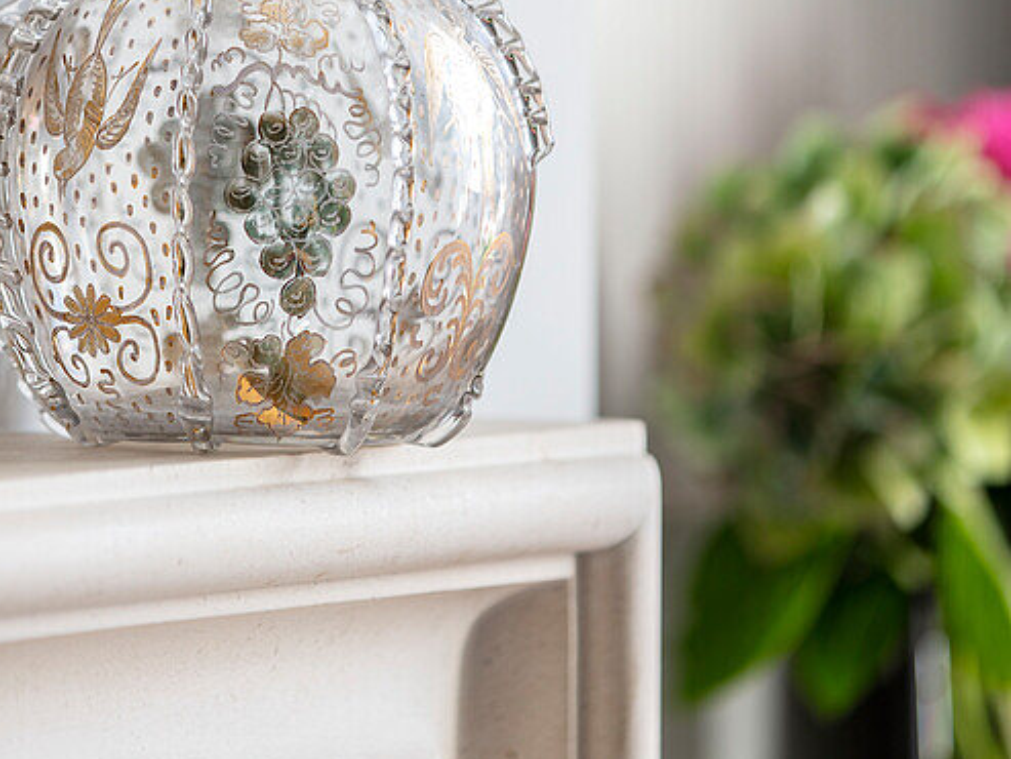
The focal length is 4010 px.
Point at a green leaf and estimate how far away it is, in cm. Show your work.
Pixel: (749, 608)
Endpoints: (681, 667), (845, 536)
Apparent size = sqrt((845 - 681)^2 + (667 - 536)^2) = 210 px
Actual size ≈ 8.5 cm
Depth = focal length * actual size / apparent size = 4010 * 8.5 / 210 = 162.3 cm
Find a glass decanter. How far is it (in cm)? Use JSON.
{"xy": [253, 113], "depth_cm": 101.1}
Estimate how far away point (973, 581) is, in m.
1.593
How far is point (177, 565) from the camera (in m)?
1.008
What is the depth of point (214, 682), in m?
1.066
